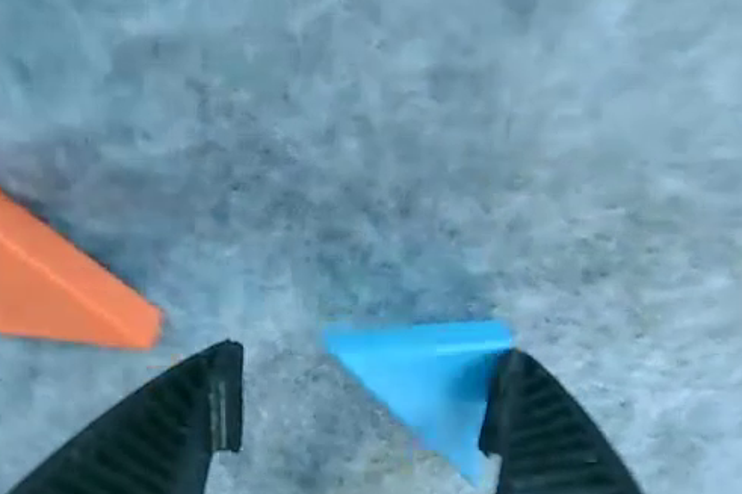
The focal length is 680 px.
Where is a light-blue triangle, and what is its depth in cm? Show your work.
Location: (429, 372)
Endpoints: (395, 413), (488, 321)
Apparent span = sqrt((488 - 395)^2 + (413 - 321)^2) = 131 px
True span: about 2.4 cm
Distance = focal length * true span / apparent span = 680 * 2.4 / 131 = 12.5 cm
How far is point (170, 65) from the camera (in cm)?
10.5
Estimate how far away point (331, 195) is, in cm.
11.3
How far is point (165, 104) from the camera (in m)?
0.107
